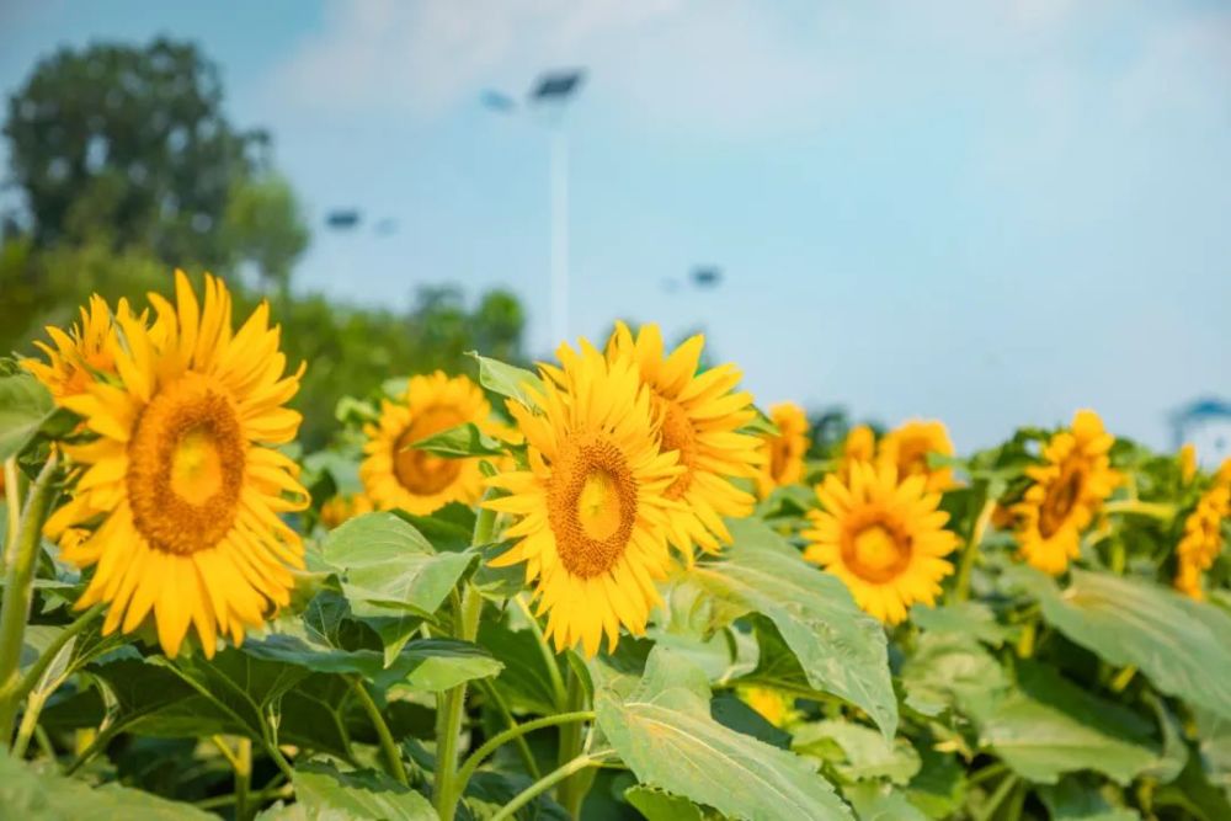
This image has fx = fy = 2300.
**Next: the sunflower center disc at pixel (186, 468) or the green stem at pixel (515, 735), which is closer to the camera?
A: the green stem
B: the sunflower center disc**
B

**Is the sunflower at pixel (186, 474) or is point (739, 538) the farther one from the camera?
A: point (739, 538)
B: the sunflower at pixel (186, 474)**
A

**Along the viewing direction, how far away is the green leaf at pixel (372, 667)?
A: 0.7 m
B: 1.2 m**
B

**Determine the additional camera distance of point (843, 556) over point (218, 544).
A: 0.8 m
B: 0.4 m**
A

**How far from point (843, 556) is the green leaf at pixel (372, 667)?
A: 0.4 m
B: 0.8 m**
B

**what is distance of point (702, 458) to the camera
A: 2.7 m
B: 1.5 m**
B

